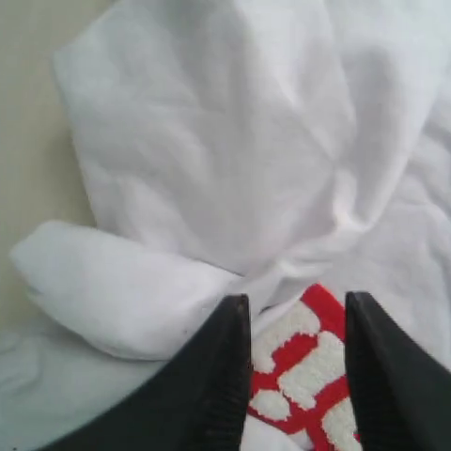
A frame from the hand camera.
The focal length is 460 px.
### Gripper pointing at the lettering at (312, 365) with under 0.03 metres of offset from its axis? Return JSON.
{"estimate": false}

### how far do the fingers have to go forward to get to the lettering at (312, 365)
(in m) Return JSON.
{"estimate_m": 0.070}

